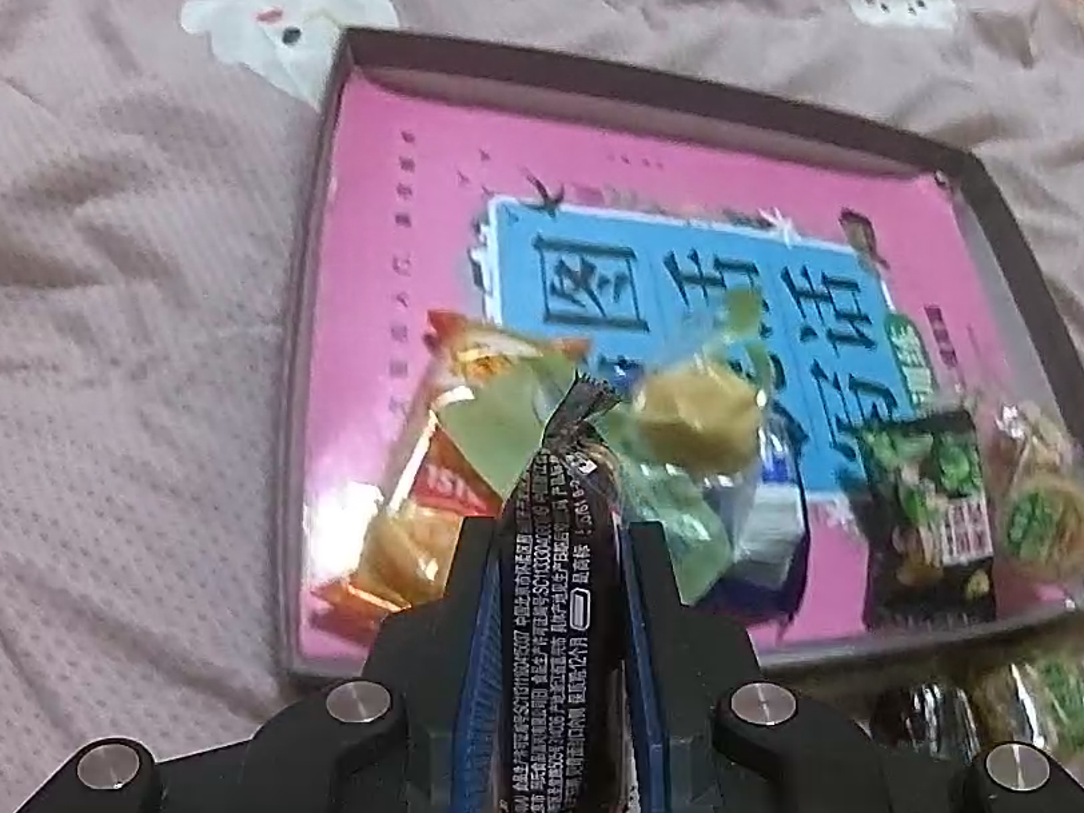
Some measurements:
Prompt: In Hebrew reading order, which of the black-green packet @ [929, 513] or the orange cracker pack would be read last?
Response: the orange cracker pack

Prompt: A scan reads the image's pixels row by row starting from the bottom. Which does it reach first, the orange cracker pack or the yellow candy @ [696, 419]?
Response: the orange cracker pack

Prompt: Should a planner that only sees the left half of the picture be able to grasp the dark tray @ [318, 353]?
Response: yes

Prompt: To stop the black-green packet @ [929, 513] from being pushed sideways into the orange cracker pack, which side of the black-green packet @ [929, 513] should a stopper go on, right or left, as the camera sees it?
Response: left

